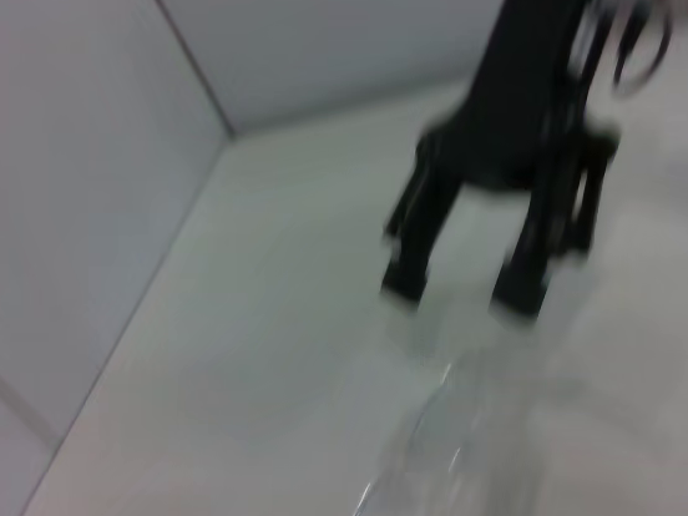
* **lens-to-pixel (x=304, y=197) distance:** 69.5 centimetres.
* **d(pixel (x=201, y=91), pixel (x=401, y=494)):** 50.8 centimetres.
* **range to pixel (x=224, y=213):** 72.8 centimetres.
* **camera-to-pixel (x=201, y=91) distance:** 79.2 centimetres.
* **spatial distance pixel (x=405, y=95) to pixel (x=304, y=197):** 15.8 centimetres.
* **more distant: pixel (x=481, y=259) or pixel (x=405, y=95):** Pixel (x=405, y=95).
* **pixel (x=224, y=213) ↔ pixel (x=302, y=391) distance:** 26.5 centimetres.
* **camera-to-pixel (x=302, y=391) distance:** 51.7 centimetres.
